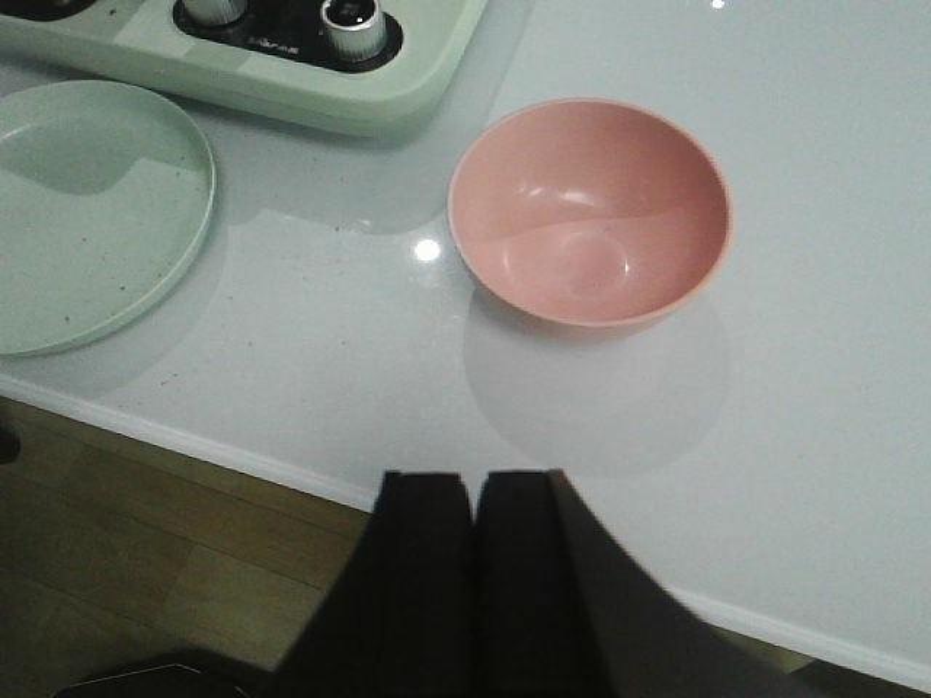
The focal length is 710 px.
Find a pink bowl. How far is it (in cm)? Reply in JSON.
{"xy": [589, 211], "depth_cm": 39.1}
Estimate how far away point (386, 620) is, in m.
0.077
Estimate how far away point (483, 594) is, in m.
0.086
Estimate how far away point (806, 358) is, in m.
0.363
